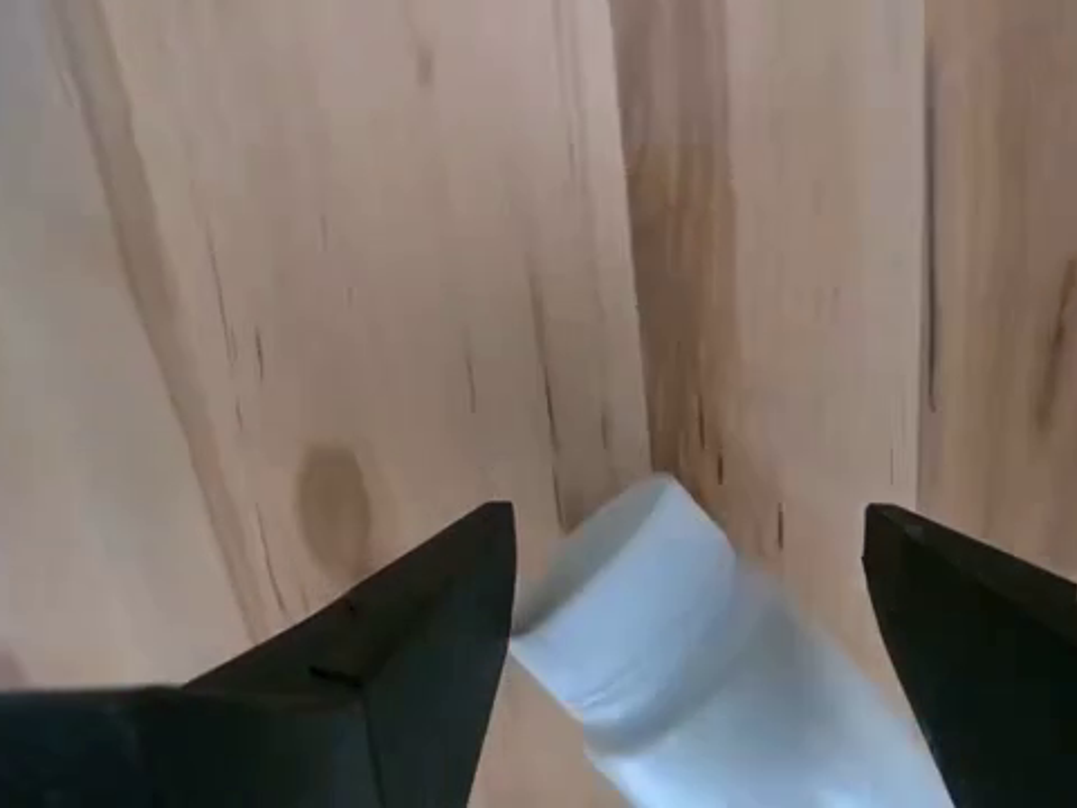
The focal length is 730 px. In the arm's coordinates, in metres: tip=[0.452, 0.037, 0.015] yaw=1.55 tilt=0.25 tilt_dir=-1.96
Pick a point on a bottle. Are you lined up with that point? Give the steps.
Bottle: pixel (732, 714)
Spot straight below the gripper: (709, 512)
Offset right in the picture ≈ 0.006 m
Offset up in the picture ≈ -0.027 m
Picture right, in the arm's axes = (cos(yaw), sin(yaw)) = (cos(1.55), sin(1.55)) = (0.021, 1.000)
Picture up, in the arm's axes = (-sin(yaw), cos(yaw)) = (-1.000, 0.021)
Move = offset right × picture right + offset up × picture up = 0.006 × (0.021, 1.000) + (-0.027) × (-1.000, 0.021) = (0.027, 0.005) m
Goal = tip + move = (0.452, 0.037) + (0.027, 0.005) = (0.479, 0.042) m
Distance to move = √(0.027² + 0.005²) = 0.027 m
Lined up (within 0.02 m)? 0.027 ≥ 0.02, so no
